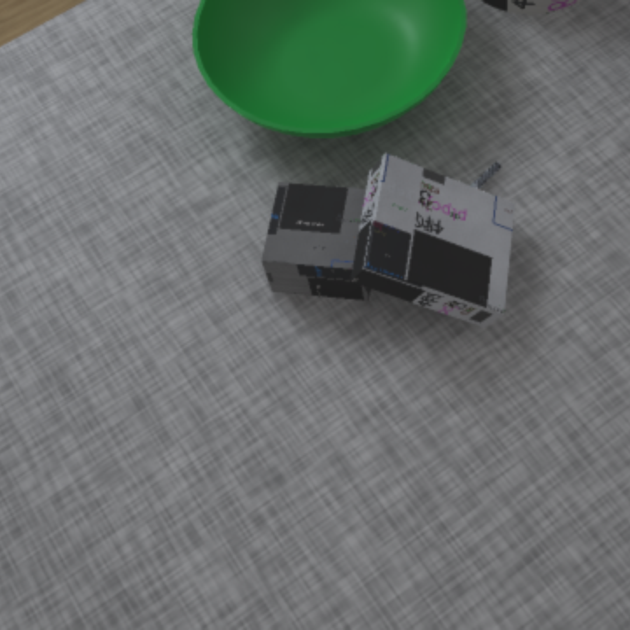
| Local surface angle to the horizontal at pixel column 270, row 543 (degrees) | 0 deg |
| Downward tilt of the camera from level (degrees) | 62 deg |
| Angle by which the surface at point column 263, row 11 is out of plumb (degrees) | 56 deg |
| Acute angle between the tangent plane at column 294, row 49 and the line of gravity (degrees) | 90 deg |
